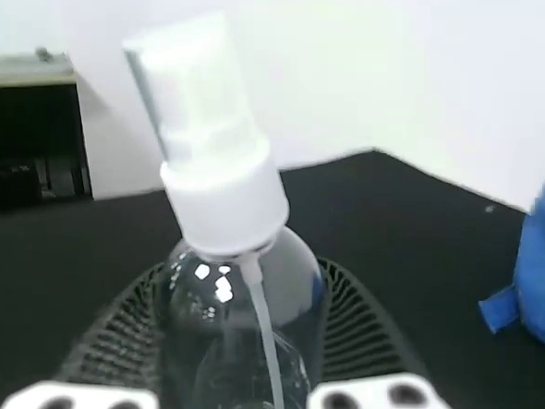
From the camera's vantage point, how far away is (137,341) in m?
0.092

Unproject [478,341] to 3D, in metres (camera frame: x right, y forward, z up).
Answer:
(0.117, 0.244, -0.078)

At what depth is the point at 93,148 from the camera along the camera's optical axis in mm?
1390

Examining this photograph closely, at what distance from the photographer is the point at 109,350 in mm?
89

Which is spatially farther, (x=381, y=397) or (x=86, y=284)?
(x=86, y=284)

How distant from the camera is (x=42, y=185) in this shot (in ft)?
4.552

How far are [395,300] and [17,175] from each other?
1400mm

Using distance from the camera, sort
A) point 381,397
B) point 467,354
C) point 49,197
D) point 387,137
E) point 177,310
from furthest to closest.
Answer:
point 49,197 > point 387,137 > point 467,354 > point 177,310 > point 381,397

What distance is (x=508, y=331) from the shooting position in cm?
25.3

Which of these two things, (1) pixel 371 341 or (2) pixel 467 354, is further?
(2) pixel 467 354

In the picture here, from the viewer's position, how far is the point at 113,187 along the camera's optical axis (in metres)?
1.490

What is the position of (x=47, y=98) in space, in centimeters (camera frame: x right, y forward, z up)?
(-69.3, 127.6, 32.7)

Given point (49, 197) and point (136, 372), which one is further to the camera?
point (49, 197)

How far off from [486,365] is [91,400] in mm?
217

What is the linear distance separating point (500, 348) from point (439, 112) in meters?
0.364

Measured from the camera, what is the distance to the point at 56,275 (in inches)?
11.17

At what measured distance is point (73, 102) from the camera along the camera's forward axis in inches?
51.59

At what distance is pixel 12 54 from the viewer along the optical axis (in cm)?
133.9

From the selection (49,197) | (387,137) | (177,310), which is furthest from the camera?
(49,197)

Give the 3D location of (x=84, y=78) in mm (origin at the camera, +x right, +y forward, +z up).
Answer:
(-585, 1290, 391)

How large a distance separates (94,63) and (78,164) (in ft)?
1.126

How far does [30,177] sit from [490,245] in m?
1.402

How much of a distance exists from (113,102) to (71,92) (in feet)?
0.412
